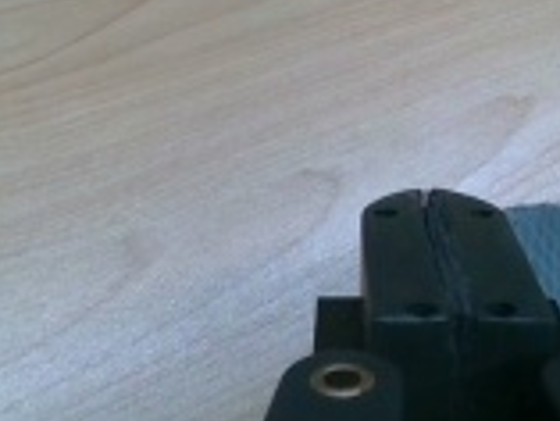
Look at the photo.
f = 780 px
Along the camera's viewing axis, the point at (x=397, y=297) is 82 millimeters out.
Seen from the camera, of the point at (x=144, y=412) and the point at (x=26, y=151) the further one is the point at (x=26, y=151).
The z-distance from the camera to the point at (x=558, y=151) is 171 millimeters.
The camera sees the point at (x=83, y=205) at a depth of 160 millimeters.
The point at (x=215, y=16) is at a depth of 184 millimeters.
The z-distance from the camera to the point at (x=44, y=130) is 168 millimeters.
